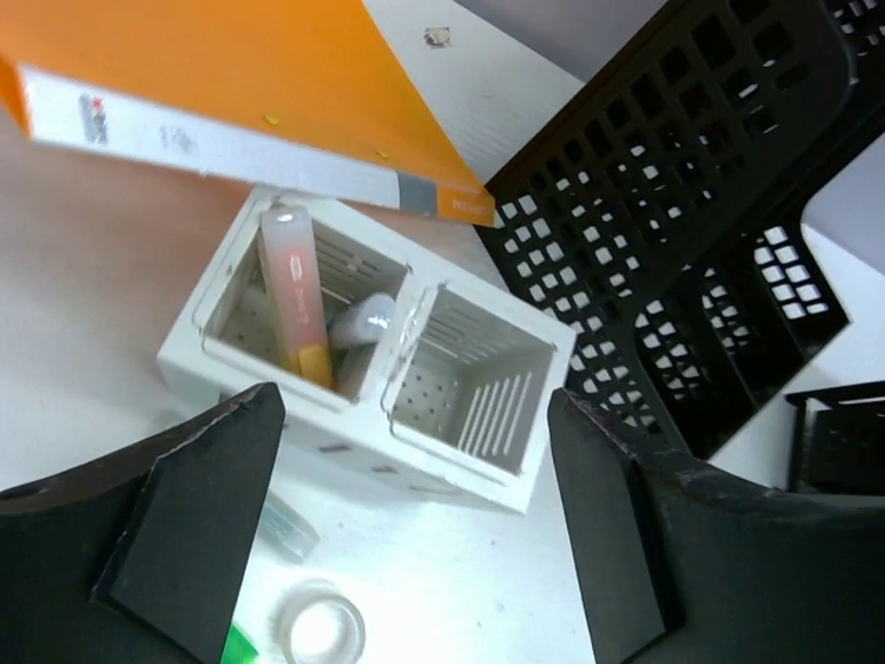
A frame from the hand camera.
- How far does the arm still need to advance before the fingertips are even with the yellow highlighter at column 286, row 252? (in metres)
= 0.112
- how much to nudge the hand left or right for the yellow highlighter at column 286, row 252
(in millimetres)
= left: 64
